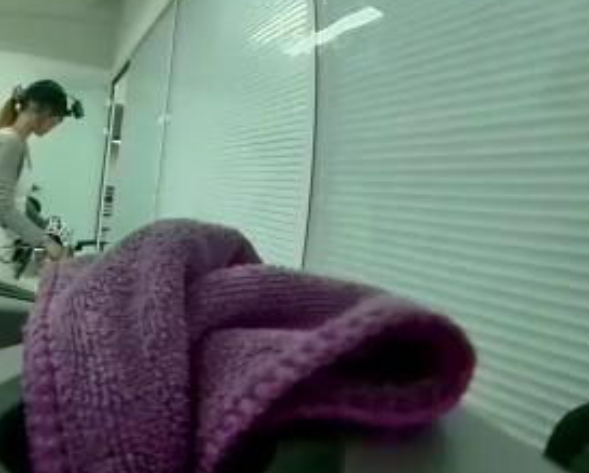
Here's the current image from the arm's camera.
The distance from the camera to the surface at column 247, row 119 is 1.127 m.
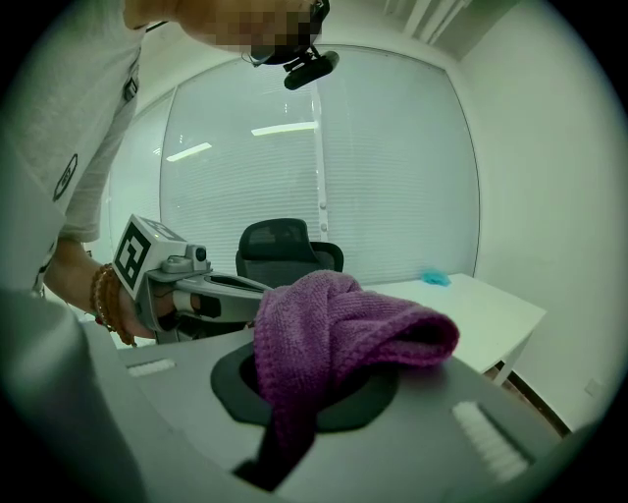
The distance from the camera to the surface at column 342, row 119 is 0.675 m.
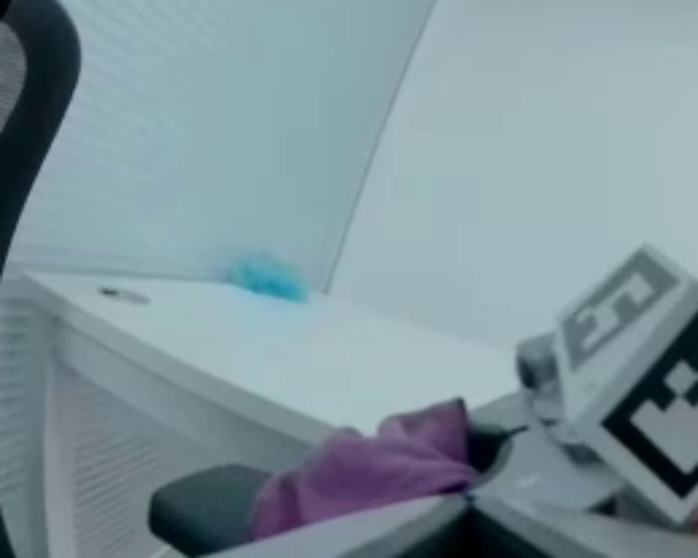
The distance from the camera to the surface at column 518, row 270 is 1.339 m.
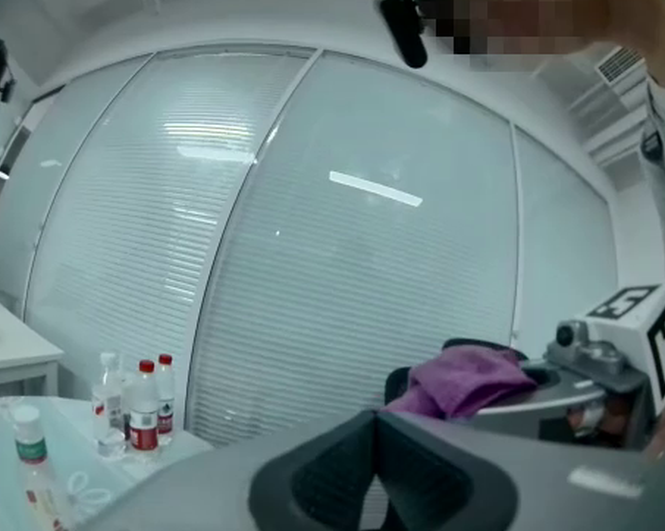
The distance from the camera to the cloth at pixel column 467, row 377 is 0.102 m.
